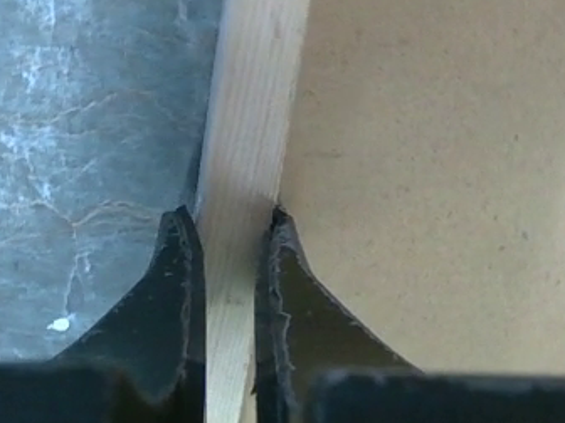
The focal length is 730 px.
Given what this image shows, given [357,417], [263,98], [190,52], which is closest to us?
[357,417]

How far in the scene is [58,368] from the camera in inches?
1.35

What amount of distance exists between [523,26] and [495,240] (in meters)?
0.046

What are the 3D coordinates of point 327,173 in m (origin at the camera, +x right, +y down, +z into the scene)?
(0.009, -0.008, 0.154)

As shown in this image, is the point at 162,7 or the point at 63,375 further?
the point at 162,7

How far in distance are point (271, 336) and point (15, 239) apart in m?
0.096

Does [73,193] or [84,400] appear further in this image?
[73,193]

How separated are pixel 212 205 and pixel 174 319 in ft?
0.146

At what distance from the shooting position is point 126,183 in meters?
0.159

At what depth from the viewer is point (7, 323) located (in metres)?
0.169

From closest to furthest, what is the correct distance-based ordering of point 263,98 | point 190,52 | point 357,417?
point 357,417, point 263,98, point 190,52

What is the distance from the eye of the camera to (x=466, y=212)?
0.156 metres

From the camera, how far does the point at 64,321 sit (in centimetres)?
17.0

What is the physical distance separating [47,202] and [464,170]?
0.090 m

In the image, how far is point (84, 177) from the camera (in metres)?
0.158

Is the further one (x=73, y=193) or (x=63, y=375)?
(x=73, y=193)

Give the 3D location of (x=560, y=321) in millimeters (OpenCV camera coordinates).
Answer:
(62, 24, 168)

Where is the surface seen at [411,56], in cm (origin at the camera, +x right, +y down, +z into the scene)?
(2.5, -3.1, 14.4)

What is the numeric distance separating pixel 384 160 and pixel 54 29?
0.242 ft

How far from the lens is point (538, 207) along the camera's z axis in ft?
0.517

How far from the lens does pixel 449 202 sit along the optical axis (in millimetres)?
155

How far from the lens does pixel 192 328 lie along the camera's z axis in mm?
90

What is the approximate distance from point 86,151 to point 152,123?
16mm
